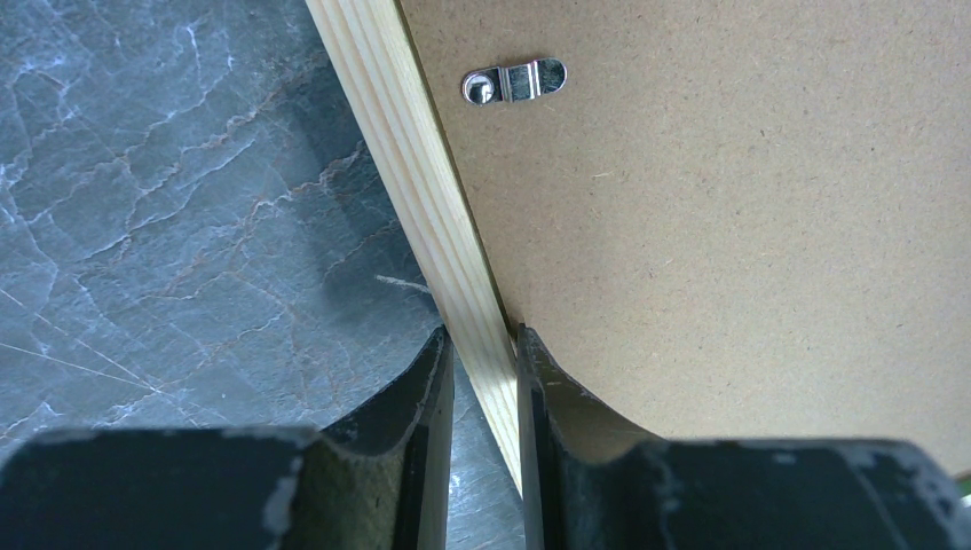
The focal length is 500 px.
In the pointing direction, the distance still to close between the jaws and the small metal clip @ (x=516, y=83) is 30mm.
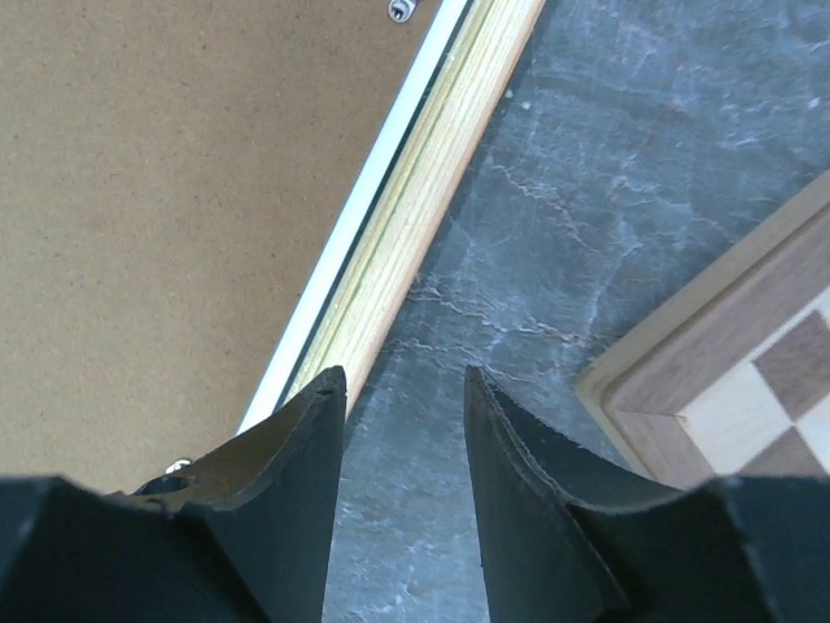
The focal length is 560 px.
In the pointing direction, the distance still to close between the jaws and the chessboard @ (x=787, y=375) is 27mm.
